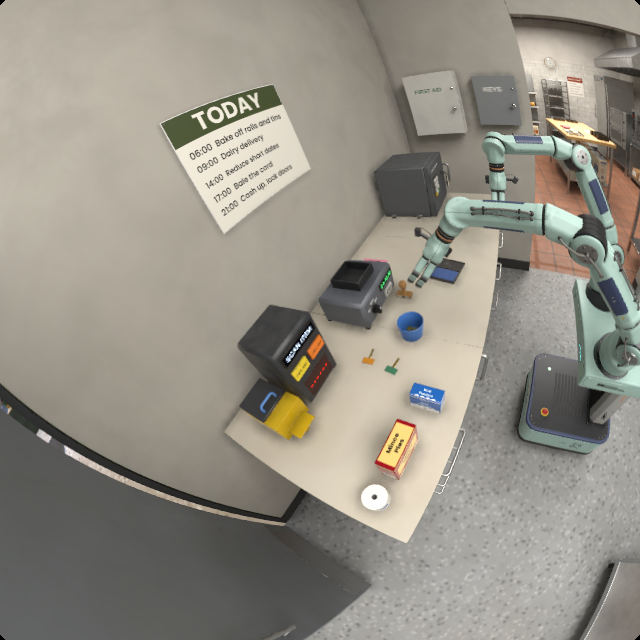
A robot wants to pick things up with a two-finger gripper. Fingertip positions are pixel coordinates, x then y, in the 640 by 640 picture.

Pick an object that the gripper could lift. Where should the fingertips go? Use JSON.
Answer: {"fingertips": [[361, 491], [395, 497]]}

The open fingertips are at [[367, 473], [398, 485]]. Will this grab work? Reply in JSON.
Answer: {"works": false, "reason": "misses"}

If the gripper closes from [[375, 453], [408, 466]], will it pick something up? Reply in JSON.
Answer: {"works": true}

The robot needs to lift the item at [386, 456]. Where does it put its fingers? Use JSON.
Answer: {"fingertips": [[383, 440], [414, 451]]}

